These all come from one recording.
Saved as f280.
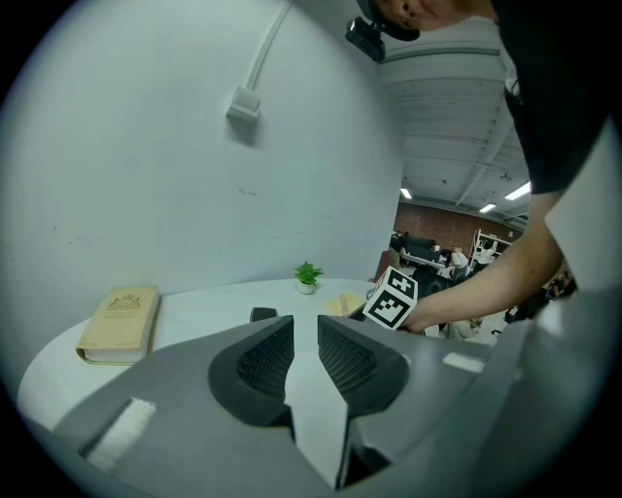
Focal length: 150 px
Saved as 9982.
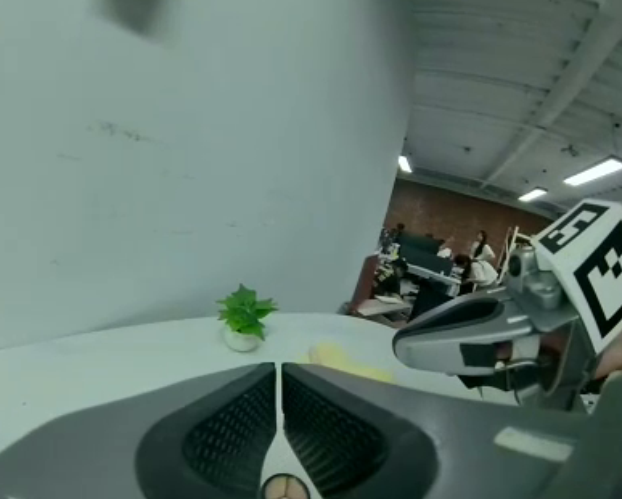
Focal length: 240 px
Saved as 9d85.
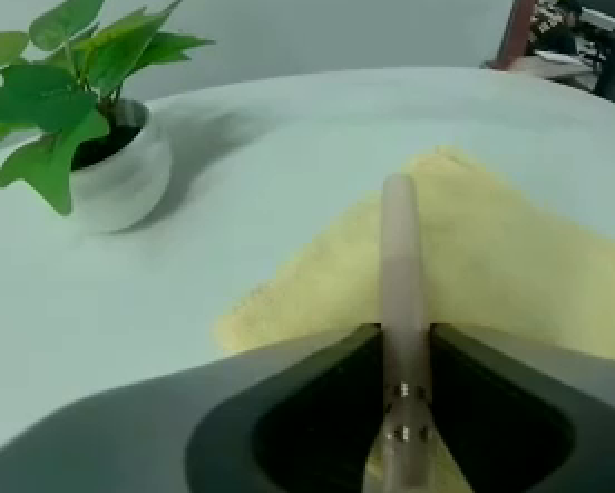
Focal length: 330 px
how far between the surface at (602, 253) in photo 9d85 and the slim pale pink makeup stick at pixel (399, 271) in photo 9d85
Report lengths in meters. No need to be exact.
0.1

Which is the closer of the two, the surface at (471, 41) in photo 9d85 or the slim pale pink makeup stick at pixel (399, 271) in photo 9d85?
slim pale pink makeup stick at pixel (399, 271) in photo 9d85

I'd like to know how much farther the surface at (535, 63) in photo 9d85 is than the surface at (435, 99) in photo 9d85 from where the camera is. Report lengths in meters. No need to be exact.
0.8

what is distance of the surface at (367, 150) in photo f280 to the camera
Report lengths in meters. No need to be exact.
0.9

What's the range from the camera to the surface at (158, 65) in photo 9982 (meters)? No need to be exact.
0.3

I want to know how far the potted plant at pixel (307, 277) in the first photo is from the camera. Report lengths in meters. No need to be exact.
0.5

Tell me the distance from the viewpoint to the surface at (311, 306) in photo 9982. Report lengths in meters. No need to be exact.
1.1

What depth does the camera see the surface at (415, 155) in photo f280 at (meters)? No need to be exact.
2.2

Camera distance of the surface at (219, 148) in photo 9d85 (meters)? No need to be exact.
0.2

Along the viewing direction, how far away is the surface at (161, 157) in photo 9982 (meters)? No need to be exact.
0.3

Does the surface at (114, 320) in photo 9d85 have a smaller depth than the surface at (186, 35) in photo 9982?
Yes.

